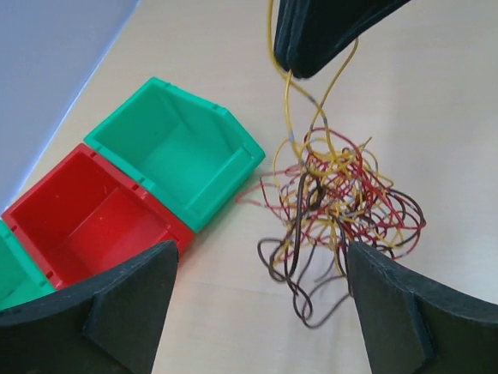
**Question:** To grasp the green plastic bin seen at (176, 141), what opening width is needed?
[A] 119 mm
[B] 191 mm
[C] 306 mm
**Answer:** A

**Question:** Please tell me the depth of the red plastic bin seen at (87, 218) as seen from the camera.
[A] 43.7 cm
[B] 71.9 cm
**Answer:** A

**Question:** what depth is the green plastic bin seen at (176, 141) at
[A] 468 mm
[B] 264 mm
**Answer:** A

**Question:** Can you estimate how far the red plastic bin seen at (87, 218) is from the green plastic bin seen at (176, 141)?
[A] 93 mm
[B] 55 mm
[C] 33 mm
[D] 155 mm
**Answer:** D

